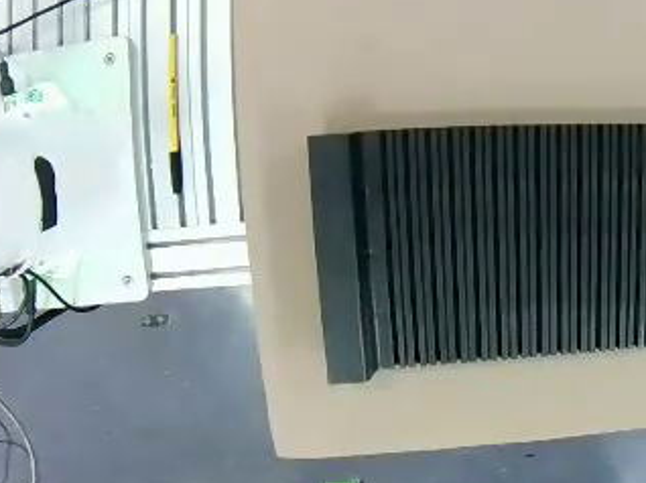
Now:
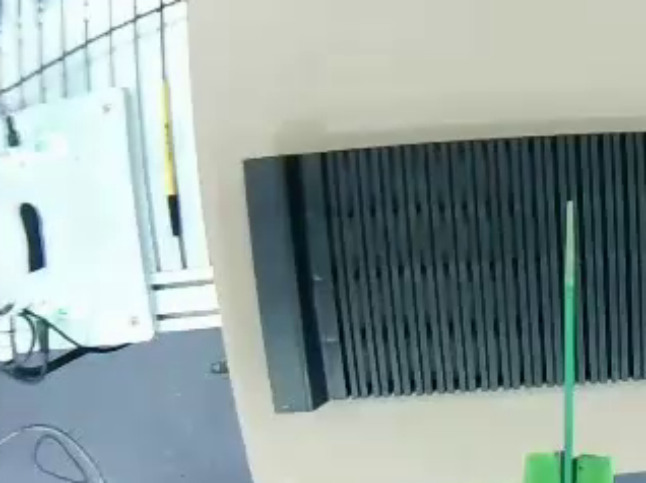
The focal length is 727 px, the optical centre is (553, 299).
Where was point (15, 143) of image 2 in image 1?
[9, 91]
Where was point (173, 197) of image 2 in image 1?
[175, 154]
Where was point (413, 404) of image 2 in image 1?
[450, 371]
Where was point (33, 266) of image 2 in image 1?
[47, 223]
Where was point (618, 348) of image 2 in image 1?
[644, 317]
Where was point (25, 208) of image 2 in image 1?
[39, 161]
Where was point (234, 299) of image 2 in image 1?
[277, 268]
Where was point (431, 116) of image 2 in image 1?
[484, 96]
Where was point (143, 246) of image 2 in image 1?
[140, 203]
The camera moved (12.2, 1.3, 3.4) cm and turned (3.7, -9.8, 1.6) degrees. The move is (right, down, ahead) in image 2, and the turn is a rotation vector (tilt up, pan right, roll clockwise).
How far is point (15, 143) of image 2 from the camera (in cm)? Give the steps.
Match in image 1: (9, 91)
Lens distortion: too large to triangulate
Depth ≈ 55.5 cm
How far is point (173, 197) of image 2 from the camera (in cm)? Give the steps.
Match in image 1: (175, 154)
Lens distortion: too large to triangulate
Depth ≈ 62.2 cm
